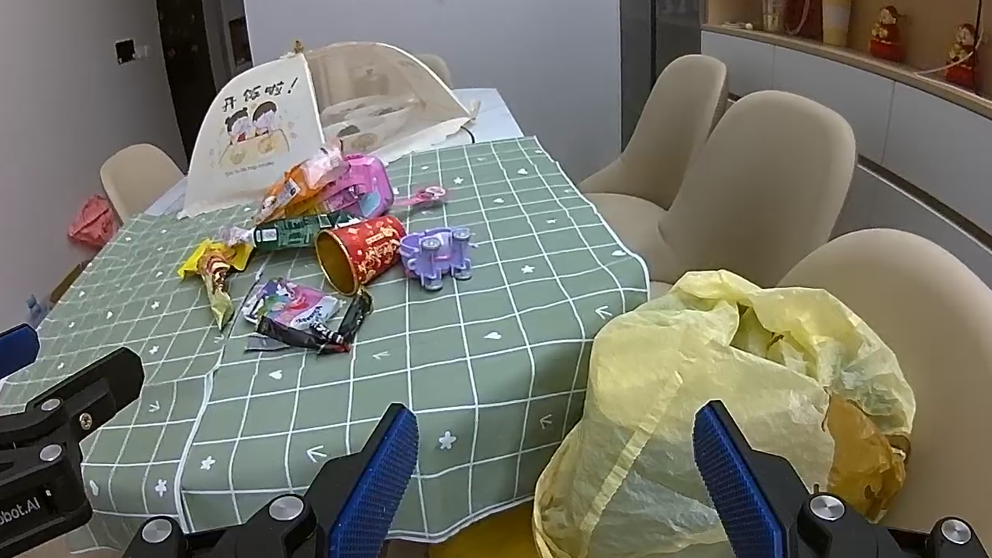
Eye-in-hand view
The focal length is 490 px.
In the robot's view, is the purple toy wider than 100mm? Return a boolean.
False
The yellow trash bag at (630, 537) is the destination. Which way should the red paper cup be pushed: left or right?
Right.
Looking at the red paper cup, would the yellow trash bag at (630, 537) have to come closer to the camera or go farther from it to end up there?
Farther.
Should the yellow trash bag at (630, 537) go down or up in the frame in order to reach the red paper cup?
Up.
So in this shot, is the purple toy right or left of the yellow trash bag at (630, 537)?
Left.
